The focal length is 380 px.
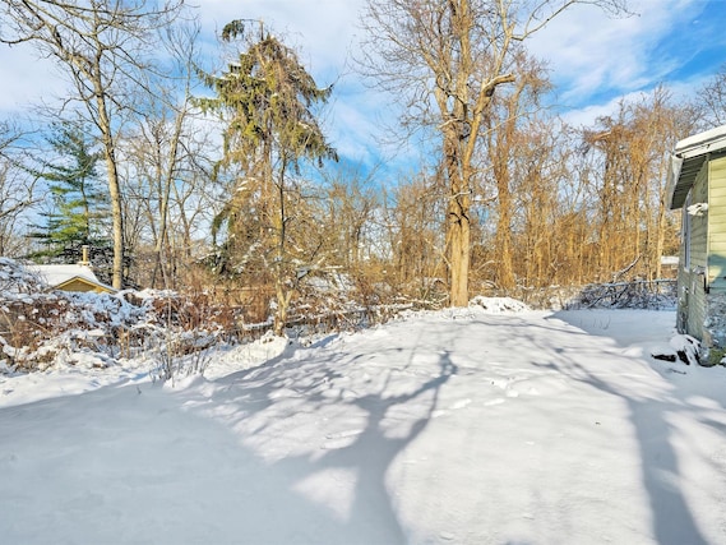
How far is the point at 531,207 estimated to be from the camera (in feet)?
55.8

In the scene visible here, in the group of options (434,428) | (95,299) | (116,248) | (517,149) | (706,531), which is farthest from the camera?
(517,149)

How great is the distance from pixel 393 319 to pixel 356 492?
855cm

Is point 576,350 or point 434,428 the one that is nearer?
point 434,428

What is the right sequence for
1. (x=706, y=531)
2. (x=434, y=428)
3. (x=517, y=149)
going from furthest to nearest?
1. (x=517, y=149)
2. (x=434, y=428)
3. (x=706, y=531)

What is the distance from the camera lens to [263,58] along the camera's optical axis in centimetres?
772

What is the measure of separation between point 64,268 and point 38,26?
12.7 meters

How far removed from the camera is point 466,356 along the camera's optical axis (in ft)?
17.8

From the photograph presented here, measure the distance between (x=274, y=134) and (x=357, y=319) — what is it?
5485mm

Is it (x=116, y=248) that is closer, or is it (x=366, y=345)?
(x=366, y=345)

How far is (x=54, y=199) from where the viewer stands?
1909 cm

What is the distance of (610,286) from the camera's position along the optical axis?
48.7ft

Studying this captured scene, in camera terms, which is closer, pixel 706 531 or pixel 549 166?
pixel 706 531

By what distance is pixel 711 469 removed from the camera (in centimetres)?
241

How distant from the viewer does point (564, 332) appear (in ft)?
24.6

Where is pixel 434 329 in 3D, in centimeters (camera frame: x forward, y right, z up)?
(773, 143, -116)

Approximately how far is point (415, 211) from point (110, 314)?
1156 centimetres

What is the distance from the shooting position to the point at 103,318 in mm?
6495

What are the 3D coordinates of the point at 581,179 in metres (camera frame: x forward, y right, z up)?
(18.77, 10.43, 4.46)

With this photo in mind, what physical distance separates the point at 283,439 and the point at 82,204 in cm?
2277

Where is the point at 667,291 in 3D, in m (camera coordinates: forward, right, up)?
(15.67, 12.06, -0.77)

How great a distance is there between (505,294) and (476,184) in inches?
181

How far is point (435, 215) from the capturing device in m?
16.1
